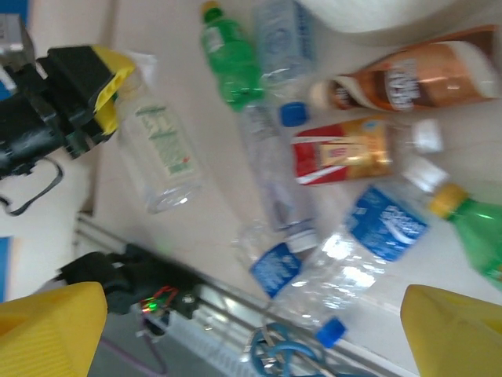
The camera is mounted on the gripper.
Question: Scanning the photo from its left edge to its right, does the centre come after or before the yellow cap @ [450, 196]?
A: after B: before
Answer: B

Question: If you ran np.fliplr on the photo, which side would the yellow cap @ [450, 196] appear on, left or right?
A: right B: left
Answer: B

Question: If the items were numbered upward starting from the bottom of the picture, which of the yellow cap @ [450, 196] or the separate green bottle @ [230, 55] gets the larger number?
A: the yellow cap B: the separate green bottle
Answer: B

